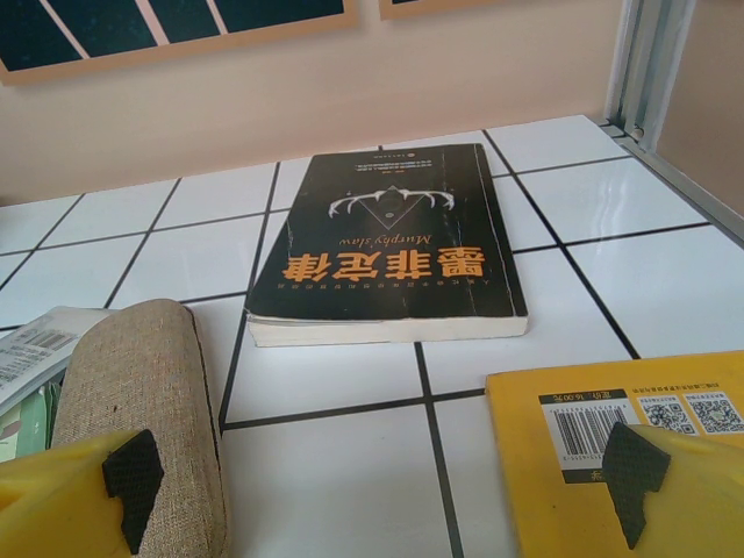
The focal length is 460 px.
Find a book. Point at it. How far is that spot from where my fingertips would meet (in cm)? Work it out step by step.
Where the fingertips would meet: pixel (381, 453), depth ≈ 9.3 cm
Book: pixel (391, 250), depth ≈ 28.2 cm
Ahead = object depth - fingertip depth = 28.2 - 9.3 = 18.9 cm
Right of the fingertips ≈ 1.0 cm
Down from the fingertips ≈ -5.5 cm
Distance = √(ahead² + right² + down²) = √(18.9² + 1.0² + (-5.5)²) = 19.7 cm
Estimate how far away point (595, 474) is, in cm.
16.2
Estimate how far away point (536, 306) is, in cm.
25.1
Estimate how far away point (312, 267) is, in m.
0.28
